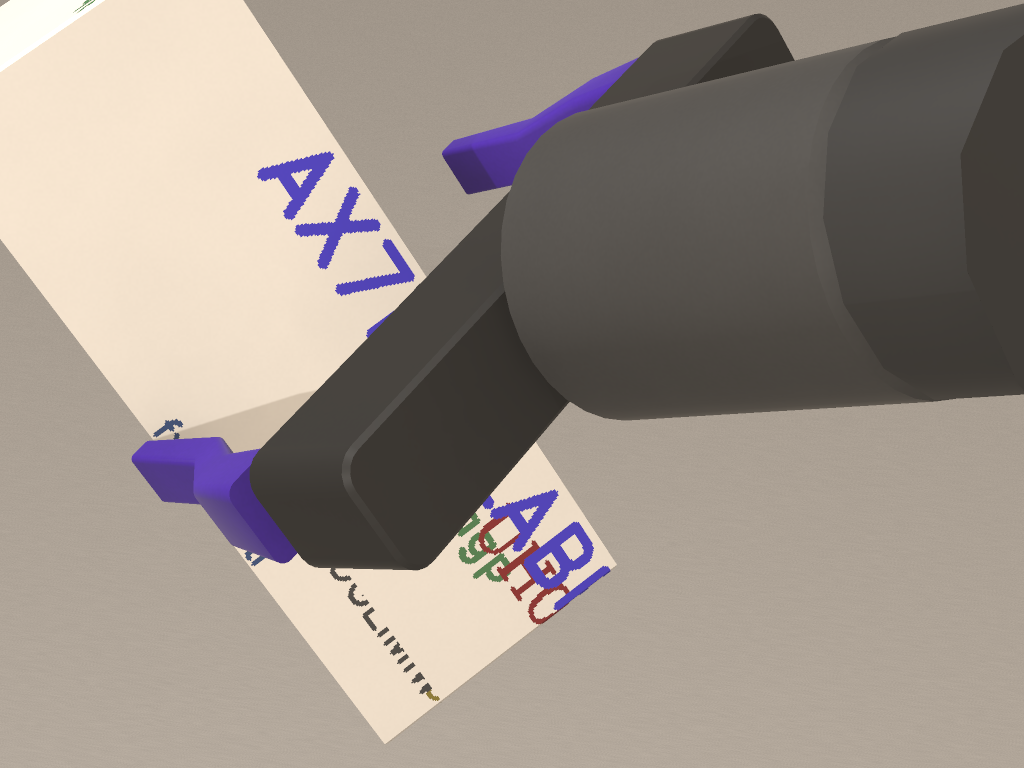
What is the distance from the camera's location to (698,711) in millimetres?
1601

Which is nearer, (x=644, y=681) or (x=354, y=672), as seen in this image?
(x=354, y=672)

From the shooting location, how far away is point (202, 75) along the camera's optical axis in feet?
1.256

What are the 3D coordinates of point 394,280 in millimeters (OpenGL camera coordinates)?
(-25, 22, -406)

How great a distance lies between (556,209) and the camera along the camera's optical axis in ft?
1.072

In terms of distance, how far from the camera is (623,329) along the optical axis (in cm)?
31.9

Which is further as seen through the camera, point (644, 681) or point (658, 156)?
point (644, 681)

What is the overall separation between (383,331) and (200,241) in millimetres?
57

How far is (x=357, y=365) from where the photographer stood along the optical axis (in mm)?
347

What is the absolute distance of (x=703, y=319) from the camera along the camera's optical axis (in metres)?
0.305

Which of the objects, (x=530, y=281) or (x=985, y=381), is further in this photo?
(x=530, y=281)

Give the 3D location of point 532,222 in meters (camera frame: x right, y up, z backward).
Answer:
(0.004, 0.028, -0.331)

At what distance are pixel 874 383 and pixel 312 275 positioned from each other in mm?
144

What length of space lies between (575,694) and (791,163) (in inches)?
53.67

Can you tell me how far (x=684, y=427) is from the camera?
1898mm

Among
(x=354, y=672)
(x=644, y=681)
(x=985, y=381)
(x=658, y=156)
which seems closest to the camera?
(x=985, y=381)

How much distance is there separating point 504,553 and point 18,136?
139mm

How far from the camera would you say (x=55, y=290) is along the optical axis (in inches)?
15.07

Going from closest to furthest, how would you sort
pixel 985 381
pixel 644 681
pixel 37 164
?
pixel 985 381, pixel 37 164, pixel 644 681

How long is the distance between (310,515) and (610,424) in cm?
157.9

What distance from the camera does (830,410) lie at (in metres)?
1.915

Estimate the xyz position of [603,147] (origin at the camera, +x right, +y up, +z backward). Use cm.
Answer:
(1.5, 4.0, -32.4)

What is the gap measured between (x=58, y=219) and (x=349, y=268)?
0.060m
